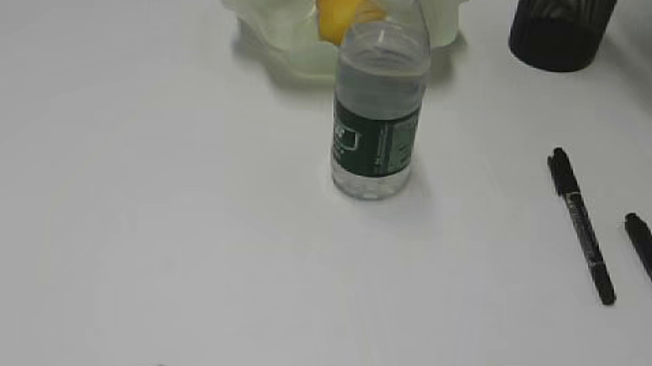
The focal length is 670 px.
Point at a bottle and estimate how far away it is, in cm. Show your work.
Location: (383, 71)
Edges: (337, 64), (428, 75)
Apparent size = √((428 - 337)² + (75 - 64)²) = 92 px
Real size ≈ 5.7 cm
Depth = focal length × real size / apparent size = 670 × 5.7 / 92 = 41.5 cm
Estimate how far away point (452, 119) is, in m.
0.553
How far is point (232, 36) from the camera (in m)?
0.623
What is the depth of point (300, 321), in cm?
41.9
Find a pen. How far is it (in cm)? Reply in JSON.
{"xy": [645, 245], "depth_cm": 45.9}
